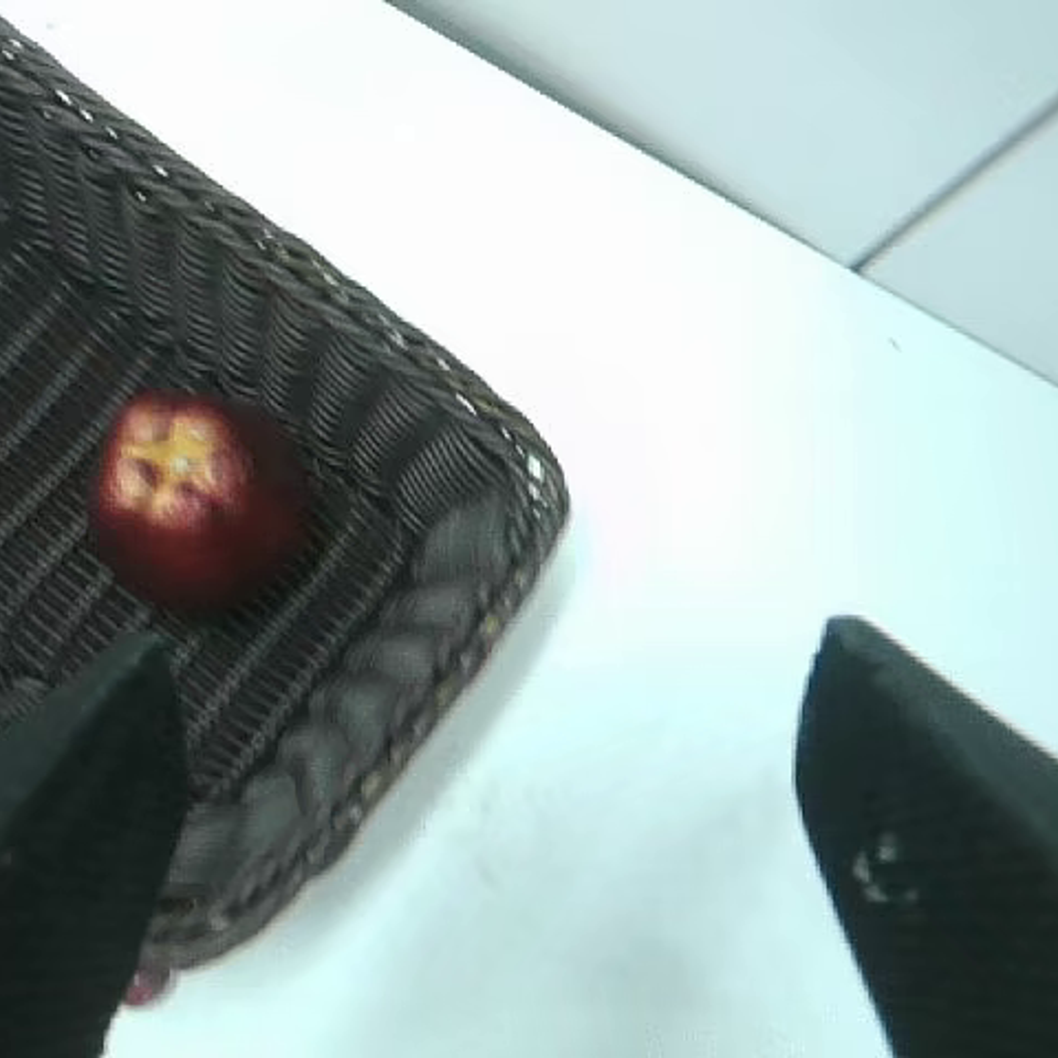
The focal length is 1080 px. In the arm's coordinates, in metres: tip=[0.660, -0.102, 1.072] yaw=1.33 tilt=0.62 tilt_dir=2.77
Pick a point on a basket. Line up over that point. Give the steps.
Basket: at (16, 265)
Going straight down, the gripper lands at: (428, 705)
Gap right in the image ~ -0.145 m
Gap up in the image ~ 0.159 m
Image right, in the arm's axes = (cos(yaw), sin(yaw)) = (cos(1.33), sin(1.33)) = (0.238, 0.971)
Image up, in the arm's axes = (-sin(yaw), cos(yaw)) = (-0.971, 0.238)
Move = gap right * image right + gap up * image up = -0.145 * (0.238, 0.971) + 0.159 * (-0.971, 0.238) = (-0.189, -0.103) m
Target = tip + move = (0.660, -0.102) + (-0.189, -0.103) = (0.471, -0.205) m
Length of the move = sqrt((-0.189)**2 + (-0.103)**2) = 0.215 m
Already lined up (within 0.02 m)? 0.215 >= 0.02, so no
